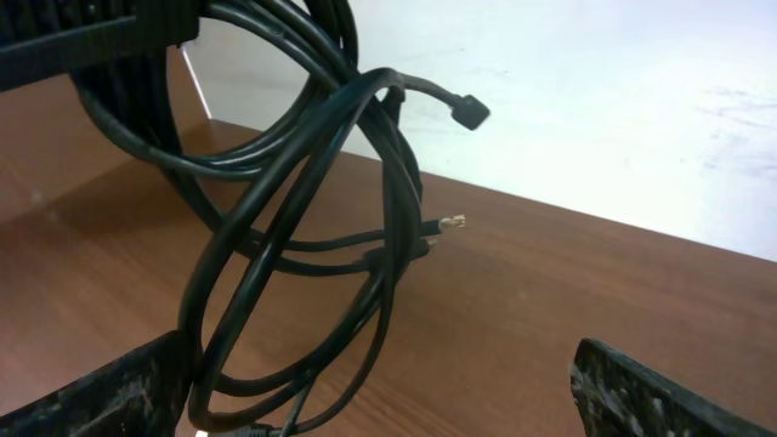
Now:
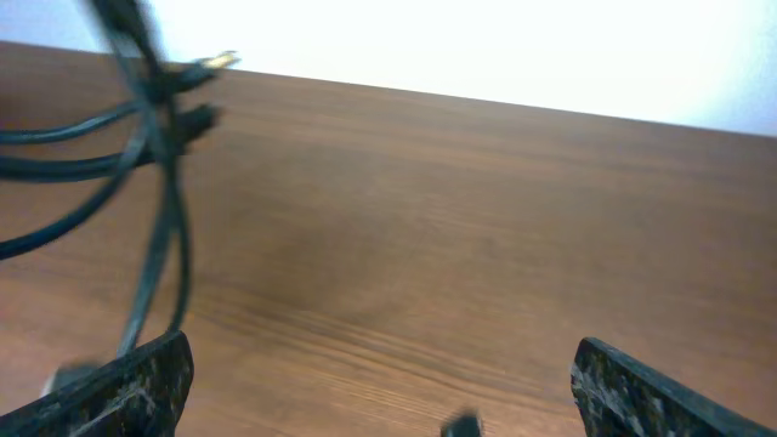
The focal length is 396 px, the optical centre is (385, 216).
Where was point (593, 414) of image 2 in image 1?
on the gripper
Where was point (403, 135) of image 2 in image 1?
[550, 252]
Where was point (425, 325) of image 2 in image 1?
out of view
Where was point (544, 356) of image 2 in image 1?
out of view
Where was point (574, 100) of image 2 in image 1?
[760, 246]
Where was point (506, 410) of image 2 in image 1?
out of view
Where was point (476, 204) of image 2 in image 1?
[627, 343]
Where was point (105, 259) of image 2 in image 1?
[268, 315]
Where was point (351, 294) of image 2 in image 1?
[480, 409]
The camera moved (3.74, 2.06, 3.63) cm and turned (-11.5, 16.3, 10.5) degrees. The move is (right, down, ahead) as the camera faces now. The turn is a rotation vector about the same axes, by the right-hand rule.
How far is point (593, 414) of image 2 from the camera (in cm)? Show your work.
In image 1: it moves with the camera, so can't triangulate
Depth ≈ 8.7 cm
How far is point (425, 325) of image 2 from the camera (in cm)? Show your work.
In image 1: out of view, so can't triangulate
Depth ≈ 37.7 cm
